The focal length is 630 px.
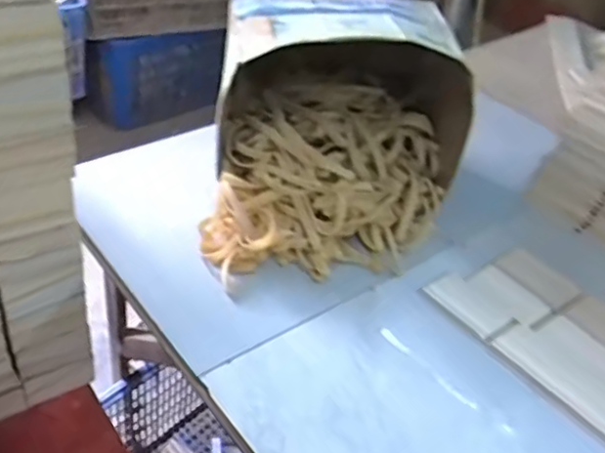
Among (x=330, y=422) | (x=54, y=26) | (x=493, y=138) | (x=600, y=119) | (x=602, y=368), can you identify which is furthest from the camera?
(x=493, y=138)

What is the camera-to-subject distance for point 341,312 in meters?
0.733

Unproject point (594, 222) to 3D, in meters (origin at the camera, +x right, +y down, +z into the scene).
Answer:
(0.379, -0.005, 0.893)

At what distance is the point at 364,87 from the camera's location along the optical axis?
2.934 ft

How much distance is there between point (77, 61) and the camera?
1880 millimetres

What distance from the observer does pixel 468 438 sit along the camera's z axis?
2.105 feet

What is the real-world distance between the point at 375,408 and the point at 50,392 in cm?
46.4

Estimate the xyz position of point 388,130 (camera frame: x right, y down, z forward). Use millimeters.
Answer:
(115, -133, 903)

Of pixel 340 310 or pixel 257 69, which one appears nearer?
pixel 340 310

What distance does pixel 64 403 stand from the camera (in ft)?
2.762

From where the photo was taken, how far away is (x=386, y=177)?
0.847 metres

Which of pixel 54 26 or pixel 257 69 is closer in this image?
pixel 54 26

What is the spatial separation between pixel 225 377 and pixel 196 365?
0.108 ft

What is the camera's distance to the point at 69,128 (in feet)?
1.945

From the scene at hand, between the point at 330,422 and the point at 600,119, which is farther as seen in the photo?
the point at 600,119

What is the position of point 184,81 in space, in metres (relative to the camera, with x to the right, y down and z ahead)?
(-0.413, -0.501, 2.151)

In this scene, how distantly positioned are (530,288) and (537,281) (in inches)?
0.60

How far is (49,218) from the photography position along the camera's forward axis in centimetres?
64.6

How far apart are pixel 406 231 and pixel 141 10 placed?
4.740ft

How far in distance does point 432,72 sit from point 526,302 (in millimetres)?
304

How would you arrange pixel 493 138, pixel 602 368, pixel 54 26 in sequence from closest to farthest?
pixel 54 26
pixel 602 368
pixel 493 138

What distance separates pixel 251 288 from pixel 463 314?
0.247 metres

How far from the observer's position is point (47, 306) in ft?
2.407
